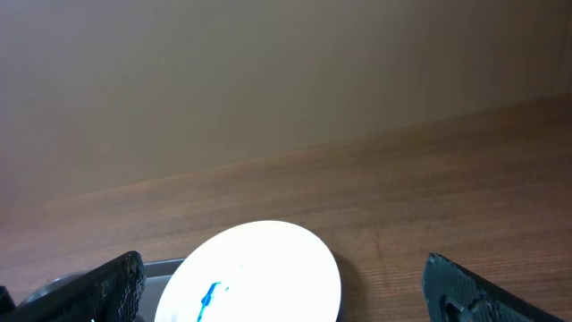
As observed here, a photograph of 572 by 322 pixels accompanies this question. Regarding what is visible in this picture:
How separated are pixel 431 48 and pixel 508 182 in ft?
0.927

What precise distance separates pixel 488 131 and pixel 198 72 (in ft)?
1.768

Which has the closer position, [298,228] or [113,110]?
[298,228]

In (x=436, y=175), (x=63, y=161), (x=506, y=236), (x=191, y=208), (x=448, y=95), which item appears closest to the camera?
(x=506, y=236)

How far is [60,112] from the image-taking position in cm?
60.2

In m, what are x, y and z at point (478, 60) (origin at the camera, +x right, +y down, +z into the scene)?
(0.364, -0.186, 0.536)

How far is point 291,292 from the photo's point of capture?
0.982ft

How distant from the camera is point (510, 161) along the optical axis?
1.352 ft

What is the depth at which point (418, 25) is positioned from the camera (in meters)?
0.512

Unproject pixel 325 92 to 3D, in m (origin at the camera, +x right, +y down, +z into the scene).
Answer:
(0.083, -0.132, 0.571)

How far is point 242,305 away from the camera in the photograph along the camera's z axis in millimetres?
300

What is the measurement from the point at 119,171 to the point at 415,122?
2.172 ft

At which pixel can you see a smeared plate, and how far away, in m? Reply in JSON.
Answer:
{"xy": [267, 259], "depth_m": 0.327}

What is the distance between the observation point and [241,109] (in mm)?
591

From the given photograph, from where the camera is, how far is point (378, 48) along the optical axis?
531 millimetres

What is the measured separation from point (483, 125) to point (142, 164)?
2.298ft

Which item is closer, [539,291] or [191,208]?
[539,291]

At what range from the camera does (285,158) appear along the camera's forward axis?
1.974 feet
